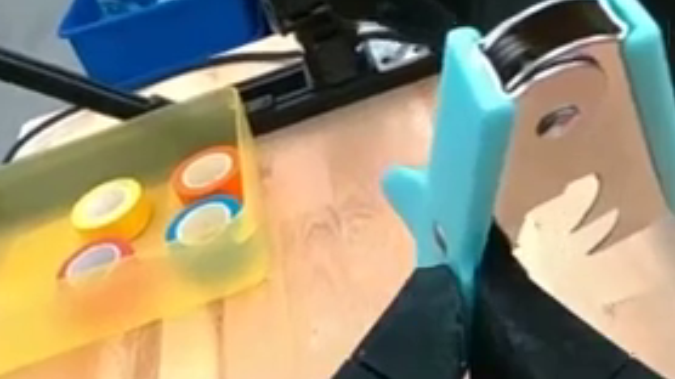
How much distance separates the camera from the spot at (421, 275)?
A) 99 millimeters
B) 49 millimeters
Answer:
A) 99 millimeters
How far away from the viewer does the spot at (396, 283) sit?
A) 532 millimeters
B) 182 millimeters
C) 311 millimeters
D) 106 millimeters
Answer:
A) 532 millimeters
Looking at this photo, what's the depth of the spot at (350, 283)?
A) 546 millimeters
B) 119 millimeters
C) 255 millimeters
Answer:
A) 546 millimeters
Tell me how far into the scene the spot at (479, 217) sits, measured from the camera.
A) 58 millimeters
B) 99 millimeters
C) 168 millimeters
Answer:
B) 99 millimeters
